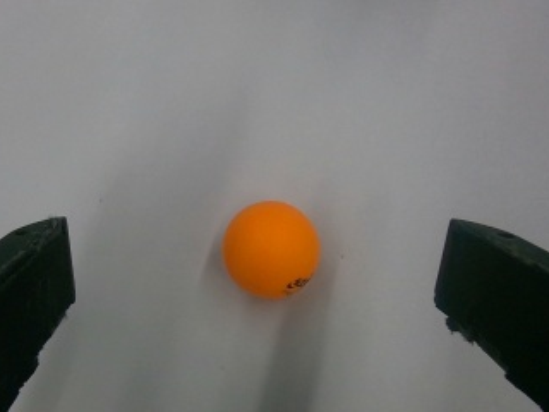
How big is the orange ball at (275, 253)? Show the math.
Physical size ≈ 3.7 cm
Edge pixels: (237, 215), (304, 282)
Size in pixels = √((304 - 237)² + (282 - 215)²) = 95 px
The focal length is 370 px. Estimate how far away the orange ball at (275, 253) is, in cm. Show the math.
Distance = focal length × physical size / size in pixels = 370 × 3.7 / 95 = 14.4 cm
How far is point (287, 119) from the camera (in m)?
0.204
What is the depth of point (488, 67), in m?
0.194
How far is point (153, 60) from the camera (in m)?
0.236
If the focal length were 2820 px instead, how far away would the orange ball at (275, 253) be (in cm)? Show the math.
Distance = focal length × physical size / size in pixels = 2820 × 3.7 / 95 = 109.8 cm
